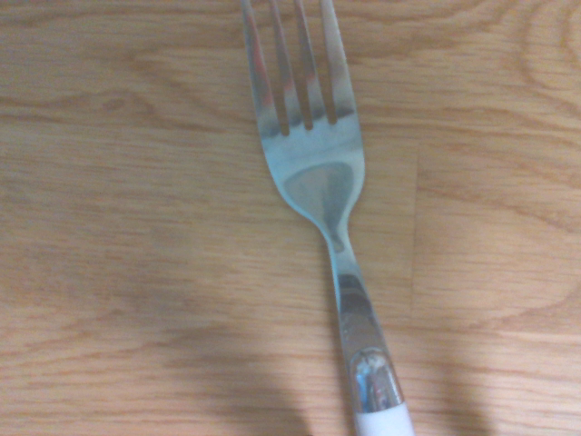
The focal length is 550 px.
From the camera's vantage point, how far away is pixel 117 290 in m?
0.152

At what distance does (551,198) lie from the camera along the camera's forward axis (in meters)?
0.155

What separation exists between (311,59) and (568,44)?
73mm

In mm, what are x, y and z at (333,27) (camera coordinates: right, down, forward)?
(12, -52, 156)

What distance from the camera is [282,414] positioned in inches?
5.94

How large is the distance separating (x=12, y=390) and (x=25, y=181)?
0.057 m

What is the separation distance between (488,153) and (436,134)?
0.051 ft

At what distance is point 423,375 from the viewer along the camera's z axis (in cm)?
15.1

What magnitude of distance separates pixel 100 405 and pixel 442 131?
12.0 cm

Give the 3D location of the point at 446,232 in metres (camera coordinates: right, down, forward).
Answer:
(0.043, 0.005, 0.154)

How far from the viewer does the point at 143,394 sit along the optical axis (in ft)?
0.494

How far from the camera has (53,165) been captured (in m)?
0.153

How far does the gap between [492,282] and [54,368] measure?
0.122 meters

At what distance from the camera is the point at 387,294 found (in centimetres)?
15.2

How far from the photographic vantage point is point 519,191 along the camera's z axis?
15.5cm

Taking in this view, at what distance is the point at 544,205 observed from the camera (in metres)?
0.155

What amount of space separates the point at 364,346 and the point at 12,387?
96 mm

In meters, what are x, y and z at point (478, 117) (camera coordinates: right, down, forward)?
(0.052, -0.027, 0.155)
